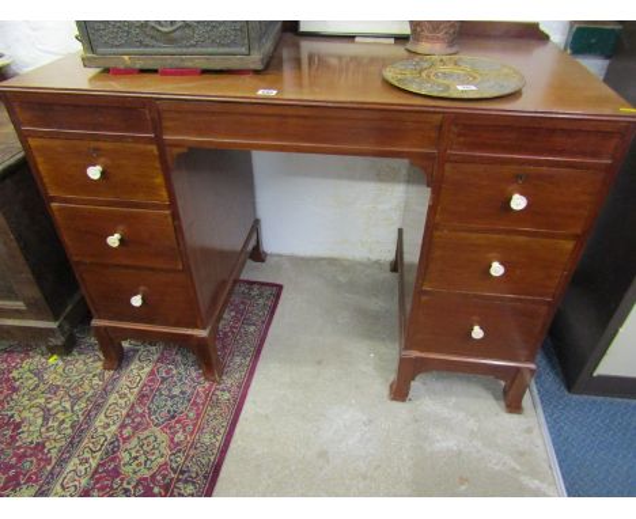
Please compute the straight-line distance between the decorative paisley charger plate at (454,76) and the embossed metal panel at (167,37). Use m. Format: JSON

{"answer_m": 0.64}

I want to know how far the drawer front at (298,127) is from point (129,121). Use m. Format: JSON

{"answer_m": 0.37}

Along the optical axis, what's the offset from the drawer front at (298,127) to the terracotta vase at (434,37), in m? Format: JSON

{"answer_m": 0.18}

